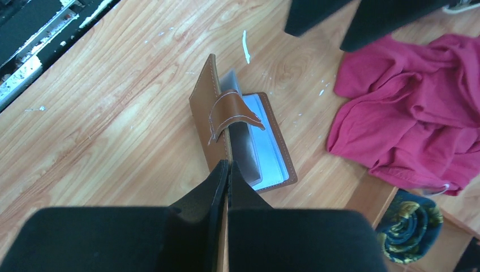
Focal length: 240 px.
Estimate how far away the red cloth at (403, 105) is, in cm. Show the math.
Real size ≈ 16.2 cm
Endpoints: (403, 43), (403, 187)
Apparent size = 187 - 43 = 144 px
Distance from the camera = focal length * real size / apparent size = 240 * 16.2 / 144 = 27.0 cm
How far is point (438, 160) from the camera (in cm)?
30.9
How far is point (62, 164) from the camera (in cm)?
22.9
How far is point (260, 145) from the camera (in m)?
0.22
